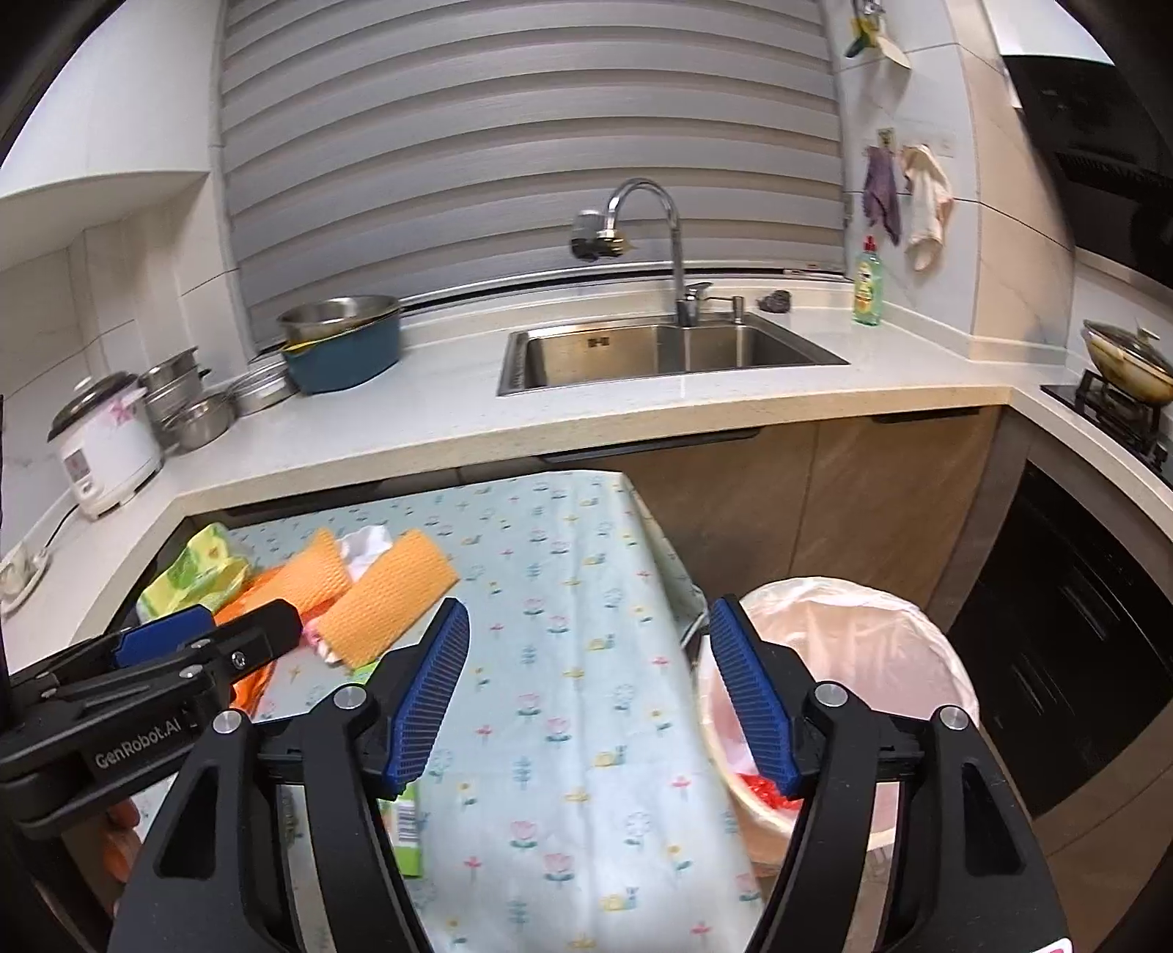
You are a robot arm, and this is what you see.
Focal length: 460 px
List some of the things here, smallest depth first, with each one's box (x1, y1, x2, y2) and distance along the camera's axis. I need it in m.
1. orange cloth: [231, 529, 352, 621]; 0.341 m
2. white trash bin: [696, 577, 979, 870]; 0.362 m
3. orange cloth: [317, 529, 458, 668]; 0.371 m
4. chrome faucet: [570, 177, 699, 327]; 0.700 m
5. purple towel: [863, 146, 902, 246]; 0.753 m
6. blue plastic basin: [282, 315, 400, 394]; 0.762 m
7. stainless steel pot: [228, 353, 297, 416]; 0.782 m
8. stainless steel pot: [278, 295, 401, 345]; 0.842 m
9. green dish soap bottle: [853, 235, 884, 326]; 0.871 m
10. stainless steel sink: [499, 314, 847, 395]; 0.981 m

